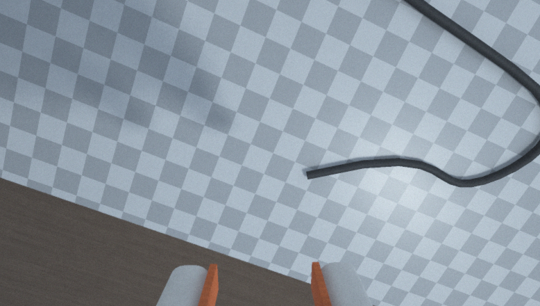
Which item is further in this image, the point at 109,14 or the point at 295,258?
the point at 295,258

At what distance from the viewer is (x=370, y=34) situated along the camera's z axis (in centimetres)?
15.8

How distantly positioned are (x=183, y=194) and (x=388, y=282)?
0.541 feet

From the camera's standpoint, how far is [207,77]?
16.5 centimetres

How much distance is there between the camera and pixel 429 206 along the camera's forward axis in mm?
190

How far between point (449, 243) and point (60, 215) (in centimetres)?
128.8

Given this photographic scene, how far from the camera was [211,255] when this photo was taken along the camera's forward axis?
3.696 feet

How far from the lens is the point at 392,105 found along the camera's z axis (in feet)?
0.556

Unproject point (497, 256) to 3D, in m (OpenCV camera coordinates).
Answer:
(0.169, 0.077, 0.201)

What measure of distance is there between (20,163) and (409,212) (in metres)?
0.260

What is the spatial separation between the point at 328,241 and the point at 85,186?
0.170 meters

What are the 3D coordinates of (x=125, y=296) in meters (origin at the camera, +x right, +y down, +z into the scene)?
(-0.604, 0.603, 1.185)

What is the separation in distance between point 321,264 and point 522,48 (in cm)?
18.8

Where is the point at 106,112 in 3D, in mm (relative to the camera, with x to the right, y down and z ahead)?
(-99, -25, 172)

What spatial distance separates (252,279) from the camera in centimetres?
116.1

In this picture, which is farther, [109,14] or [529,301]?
[529,301]

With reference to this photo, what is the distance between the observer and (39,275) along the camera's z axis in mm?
1154

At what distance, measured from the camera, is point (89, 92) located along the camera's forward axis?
168mm

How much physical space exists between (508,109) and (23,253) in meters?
1.534

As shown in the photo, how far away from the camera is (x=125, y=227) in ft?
3.573
